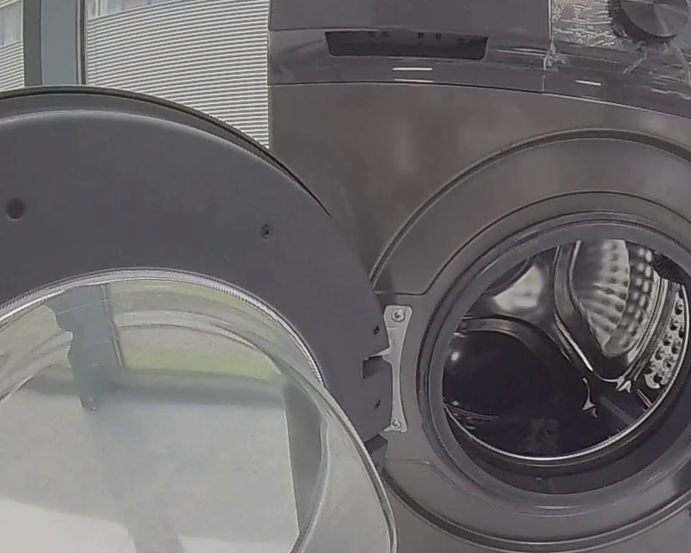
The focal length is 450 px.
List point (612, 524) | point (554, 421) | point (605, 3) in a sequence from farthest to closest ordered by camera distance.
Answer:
point (554, 421)
point (612, 524)
point (605, 3)

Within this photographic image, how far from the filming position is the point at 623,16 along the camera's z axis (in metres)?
0.29

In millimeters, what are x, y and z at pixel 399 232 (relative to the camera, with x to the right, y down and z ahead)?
(44, -37, 375)

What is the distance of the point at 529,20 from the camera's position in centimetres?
30.5

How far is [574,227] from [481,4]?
0.620ft

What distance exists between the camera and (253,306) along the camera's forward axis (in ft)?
0.85

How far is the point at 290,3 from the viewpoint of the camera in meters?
0.33

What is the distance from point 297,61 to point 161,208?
0.20 meters

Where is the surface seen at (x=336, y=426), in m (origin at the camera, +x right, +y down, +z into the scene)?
(-0.006, 0.083, 0.243)

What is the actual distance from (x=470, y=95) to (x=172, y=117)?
0.729ft

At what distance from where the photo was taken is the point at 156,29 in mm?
1106

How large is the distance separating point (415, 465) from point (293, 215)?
1.007 feet

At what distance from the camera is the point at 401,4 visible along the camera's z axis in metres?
0.32

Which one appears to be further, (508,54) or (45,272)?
(508,54)

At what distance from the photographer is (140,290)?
0.21 m

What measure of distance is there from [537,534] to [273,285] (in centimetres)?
42.7

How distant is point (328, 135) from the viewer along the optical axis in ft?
1.18

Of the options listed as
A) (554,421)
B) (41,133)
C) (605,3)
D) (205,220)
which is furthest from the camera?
(554,421)

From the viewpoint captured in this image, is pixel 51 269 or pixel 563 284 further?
pixel 563 284

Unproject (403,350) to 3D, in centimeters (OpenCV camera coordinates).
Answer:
(5.3, 6.7, 40.5)

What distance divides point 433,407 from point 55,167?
36.1 centimetres

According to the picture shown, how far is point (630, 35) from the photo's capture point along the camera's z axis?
0.29 metres

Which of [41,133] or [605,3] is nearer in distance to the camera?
[41,133]
